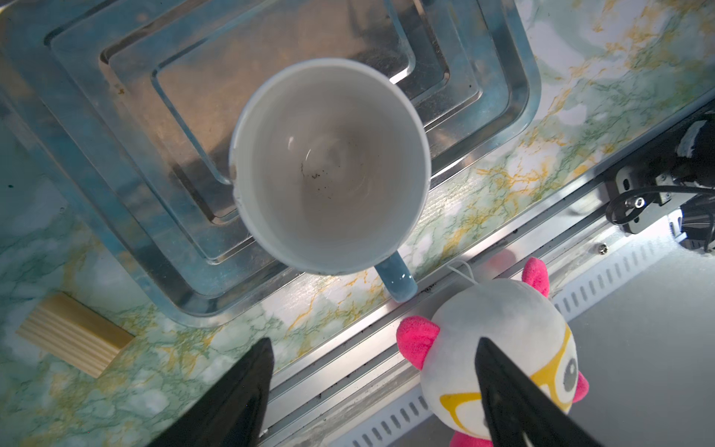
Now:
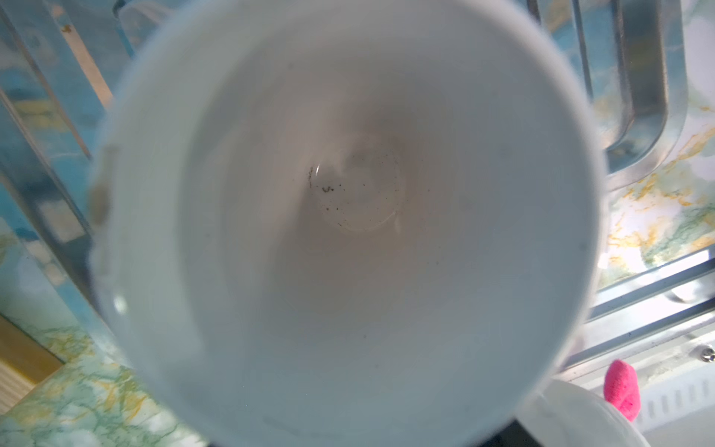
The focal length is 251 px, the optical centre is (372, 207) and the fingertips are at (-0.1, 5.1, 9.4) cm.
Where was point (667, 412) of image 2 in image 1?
[587, 299]
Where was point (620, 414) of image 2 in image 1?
[533, 289]
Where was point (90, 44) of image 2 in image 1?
[139, 100]
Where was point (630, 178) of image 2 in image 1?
[515, 132]
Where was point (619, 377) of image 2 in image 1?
[529, 265]
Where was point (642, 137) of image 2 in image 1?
[518, 103]
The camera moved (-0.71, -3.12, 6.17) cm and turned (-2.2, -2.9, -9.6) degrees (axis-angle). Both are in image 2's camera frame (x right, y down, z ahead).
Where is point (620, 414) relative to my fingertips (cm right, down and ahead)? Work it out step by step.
Match in image 1: (533, 289)
Lens distortion: small
Without the rotation = (533, 289) rotated by (2.2, 2.9, 9.6) degrees = (533, 308)
Disparity in y = 308 - 414 = -106 px
Pixels from centre = 308 - 207 = 101 px
Depth = (focal length * move down - pixels from centre * move ahead) / disparity = (251 * (-3.12) - 101 * 6.17) / (-106) = (-783.12 - 623.17) / (-106) = -1406.29 / (-106) = 13.3 cm
Right of the camera: about 13.1 cm
Down from the camera: about 10.4 cm
From the fingertips = (right, down, depth) - fingertips = (13.1, 10.4, 13.3) - (-0.1, 5.1, 9.4) = (13.2, 5.3, 3.9) cm
If I closed now, would that point be between the fingertips? no
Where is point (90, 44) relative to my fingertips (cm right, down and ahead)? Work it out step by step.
Match in image 1: (139, 100)
Lens distortion: small
Without the rotation = (139, 100) rotated by (2.2, 2.9, 9.6) degrees = (178, 58)
Disparity in x = 178 - 90 = 88 px
Pixels from centre = 178 - 372 = -194 px
Depth = (focal length * move right - pixels from centre * move ahead) / disparity = (251 * (-0.71) - (-194) * 6.17) / 88 = (-178.21 - (-1196.98)) / 88 = 1018.77 / 88 = 11.6 cm
Right of the camera: about -13.2 cm
Down from the camera: about -7.0 cm
From the fingertips = (right, down, depth) - fingertips = (-13.2, -7.0, 11.6) - (-0.1, 5.1, 9.4) = (-13.1, -12.1, 2.2) cm
If I closed now, would that point be between the fingertips? no
